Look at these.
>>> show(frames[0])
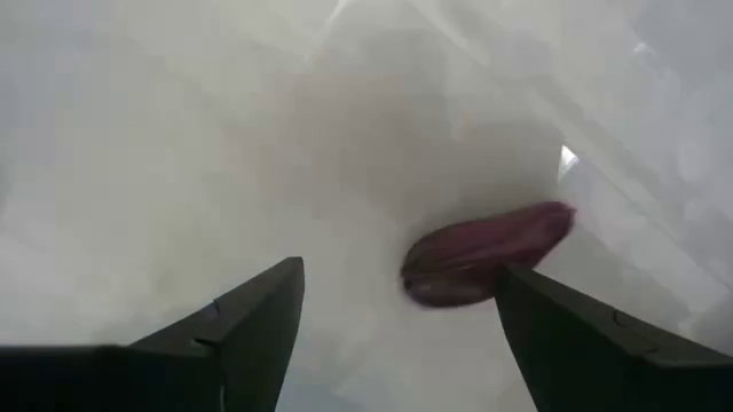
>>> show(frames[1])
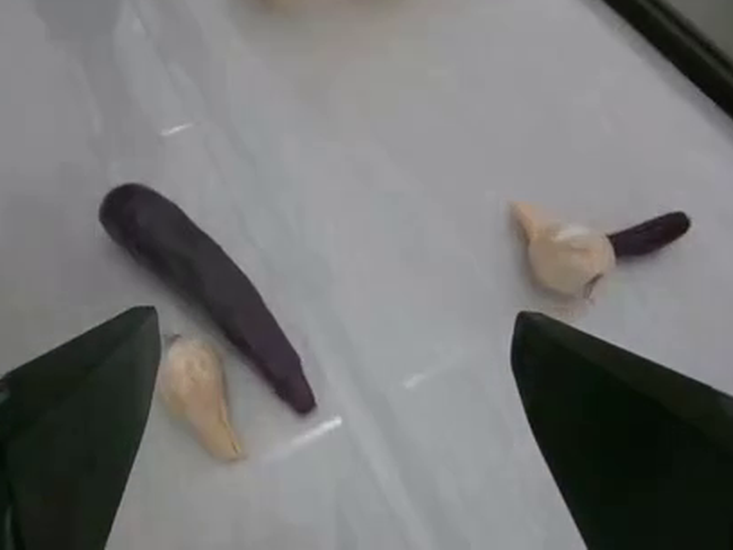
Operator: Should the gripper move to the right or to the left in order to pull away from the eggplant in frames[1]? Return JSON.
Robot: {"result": "right"}
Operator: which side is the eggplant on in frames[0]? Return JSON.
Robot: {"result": "right"}
